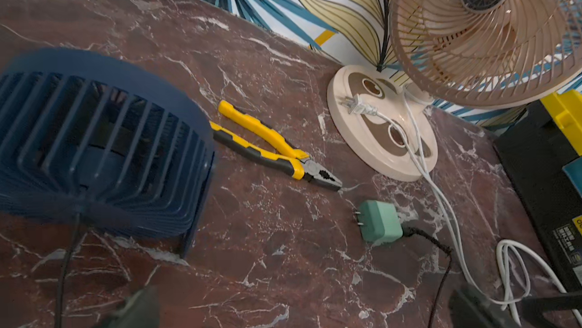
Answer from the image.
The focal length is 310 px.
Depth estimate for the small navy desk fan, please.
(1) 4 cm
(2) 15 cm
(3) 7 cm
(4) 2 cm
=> 2
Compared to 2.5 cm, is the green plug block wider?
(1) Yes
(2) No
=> 1
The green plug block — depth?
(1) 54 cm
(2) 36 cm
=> 2
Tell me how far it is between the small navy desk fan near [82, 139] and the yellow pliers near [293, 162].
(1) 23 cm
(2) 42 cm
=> 1
